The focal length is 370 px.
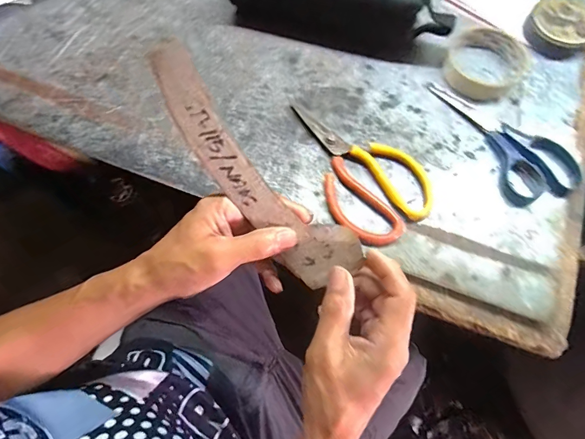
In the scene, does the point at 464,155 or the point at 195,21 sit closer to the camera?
the point at 464,155

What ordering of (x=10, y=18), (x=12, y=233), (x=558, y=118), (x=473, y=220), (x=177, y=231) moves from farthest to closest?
(x=12, y=233), (x=10, y=18), (x=558, y=118), (x=473, y=220), (x=177, y=231)

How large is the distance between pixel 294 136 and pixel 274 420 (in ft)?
1.166

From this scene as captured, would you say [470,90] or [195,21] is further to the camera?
[195,21]

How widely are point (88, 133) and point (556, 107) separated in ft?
1.691

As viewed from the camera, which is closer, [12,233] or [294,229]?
[294,229]

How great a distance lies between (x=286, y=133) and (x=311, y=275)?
174 millimetres

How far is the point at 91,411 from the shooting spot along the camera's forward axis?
32.1 centimetres

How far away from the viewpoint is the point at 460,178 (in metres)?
0.376

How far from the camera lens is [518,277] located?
1.092ft

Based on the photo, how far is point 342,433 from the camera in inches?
9.98

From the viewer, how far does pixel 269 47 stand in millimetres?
438

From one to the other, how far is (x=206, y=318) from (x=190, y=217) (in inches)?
11.82

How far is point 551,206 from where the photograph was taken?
0.358 meters

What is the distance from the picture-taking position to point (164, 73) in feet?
0.815

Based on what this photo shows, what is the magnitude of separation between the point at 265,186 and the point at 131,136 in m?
0.210

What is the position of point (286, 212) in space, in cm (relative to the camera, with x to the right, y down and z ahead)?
(-0.5, -0.5, 27.9)

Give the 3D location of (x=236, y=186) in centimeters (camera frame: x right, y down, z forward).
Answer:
(-4.2, -2.5, 27.4)

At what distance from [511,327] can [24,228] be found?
1607 mm

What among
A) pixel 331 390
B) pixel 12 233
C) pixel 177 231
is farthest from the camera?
pixel 12 233

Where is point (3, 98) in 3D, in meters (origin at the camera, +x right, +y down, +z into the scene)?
(-0.325, -0.136, 0.412)

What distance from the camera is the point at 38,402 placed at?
322mm

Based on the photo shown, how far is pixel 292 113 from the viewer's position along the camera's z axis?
1.340 feet
